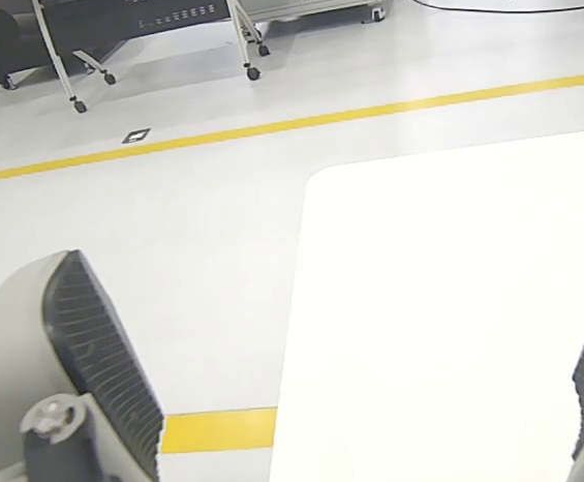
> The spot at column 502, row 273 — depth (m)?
0.36 meters
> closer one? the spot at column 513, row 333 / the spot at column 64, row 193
the spot at column 513, row 333
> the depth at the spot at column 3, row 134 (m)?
3.36 meters
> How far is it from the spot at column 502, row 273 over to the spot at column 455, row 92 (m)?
2.07 meters
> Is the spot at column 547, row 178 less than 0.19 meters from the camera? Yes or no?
no
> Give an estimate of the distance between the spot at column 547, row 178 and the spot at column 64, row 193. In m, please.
2.44 meters
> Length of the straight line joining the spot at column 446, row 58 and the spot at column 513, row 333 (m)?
2.49 meters
